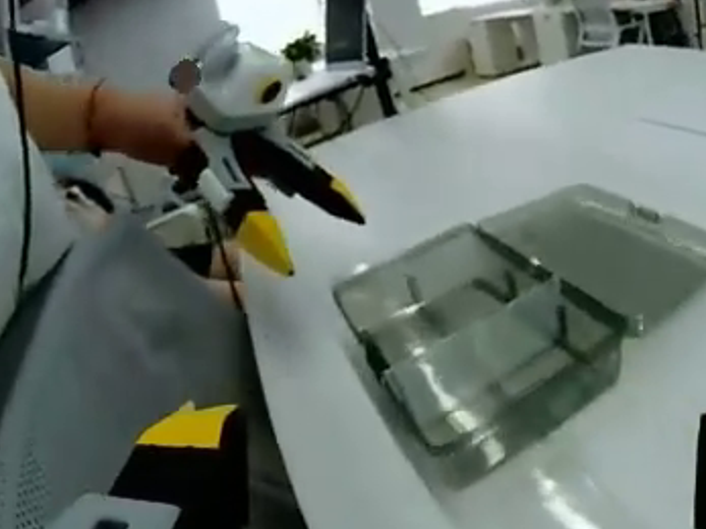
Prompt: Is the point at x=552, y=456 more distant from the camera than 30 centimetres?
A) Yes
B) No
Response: B

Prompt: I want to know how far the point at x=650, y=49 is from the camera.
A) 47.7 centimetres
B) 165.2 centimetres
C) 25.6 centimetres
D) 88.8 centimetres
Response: D

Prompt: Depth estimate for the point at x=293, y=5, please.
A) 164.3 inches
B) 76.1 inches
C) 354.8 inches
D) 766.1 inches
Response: A

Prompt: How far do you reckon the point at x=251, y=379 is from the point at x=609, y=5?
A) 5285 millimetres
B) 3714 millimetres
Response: B

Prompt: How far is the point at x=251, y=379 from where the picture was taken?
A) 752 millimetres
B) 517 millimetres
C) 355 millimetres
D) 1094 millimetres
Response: C

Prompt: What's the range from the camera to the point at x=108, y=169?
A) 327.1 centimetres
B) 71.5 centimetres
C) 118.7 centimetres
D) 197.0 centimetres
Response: A

